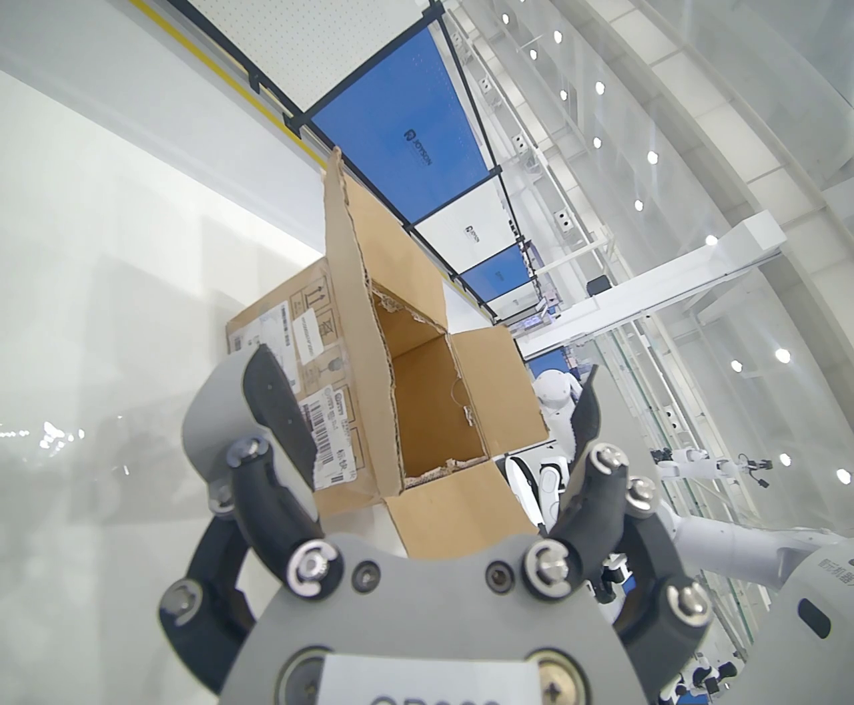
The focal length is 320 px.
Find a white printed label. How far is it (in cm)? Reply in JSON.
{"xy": [324, 410], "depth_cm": 26.4}
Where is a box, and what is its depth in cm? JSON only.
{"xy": [425, 402], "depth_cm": 57.4}
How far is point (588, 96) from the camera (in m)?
5.144
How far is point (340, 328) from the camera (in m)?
0.270
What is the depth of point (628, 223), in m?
5.556
